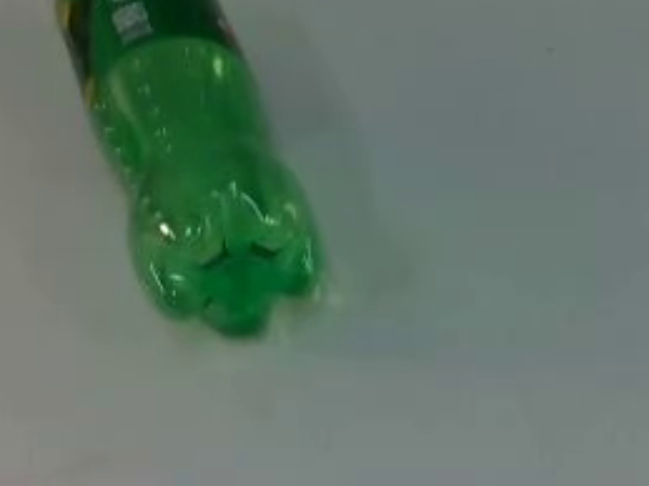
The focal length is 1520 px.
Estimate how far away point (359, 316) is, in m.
0.535
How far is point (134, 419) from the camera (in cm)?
50.9
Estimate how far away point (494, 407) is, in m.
0.507
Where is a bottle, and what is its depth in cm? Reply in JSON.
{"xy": [224, 229], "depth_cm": 50.0}
